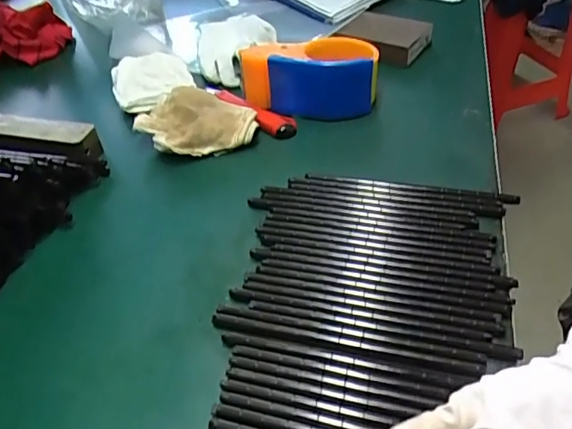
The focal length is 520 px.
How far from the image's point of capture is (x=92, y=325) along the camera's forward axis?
1.187 feet

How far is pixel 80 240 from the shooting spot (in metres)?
0.433

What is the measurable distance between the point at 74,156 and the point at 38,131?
0.045 meters

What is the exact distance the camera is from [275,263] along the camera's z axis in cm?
38.2

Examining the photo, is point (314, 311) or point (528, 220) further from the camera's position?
point (528, 220)

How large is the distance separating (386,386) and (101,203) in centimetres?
30.1

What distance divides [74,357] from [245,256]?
137 millimetres

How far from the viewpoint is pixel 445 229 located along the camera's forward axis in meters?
0.392

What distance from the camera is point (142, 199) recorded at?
462mm

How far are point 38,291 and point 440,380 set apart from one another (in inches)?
11.54

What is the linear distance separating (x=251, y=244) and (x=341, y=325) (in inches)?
4.09

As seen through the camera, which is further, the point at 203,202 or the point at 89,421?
the point at 203,202

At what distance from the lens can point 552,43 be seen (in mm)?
2398

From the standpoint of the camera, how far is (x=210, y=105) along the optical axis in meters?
0.514

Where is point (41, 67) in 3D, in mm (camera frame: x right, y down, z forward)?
(-335, -201, 705)

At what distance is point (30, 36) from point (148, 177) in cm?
35.7

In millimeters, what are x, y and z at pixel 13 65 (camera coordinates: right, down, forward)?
(-362, -199, 685)

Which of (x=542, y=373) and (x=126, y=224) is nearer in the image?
(x=542, y=373)

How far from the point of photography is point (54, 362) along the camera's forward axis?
1.112ft

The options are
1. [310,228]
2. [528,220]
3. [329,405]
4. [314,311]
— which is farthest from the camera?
[528,220]

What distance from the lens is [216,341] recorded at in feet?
1.126

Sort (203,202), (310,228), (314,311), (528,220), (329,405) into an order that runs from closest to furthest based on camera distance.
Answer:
(329,405) → (314,311) → (310,228) → (203,202) → (528,220)

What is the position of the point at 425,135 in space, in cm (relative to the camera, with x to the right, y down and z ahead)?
(14.1, -7.9, 51.9)
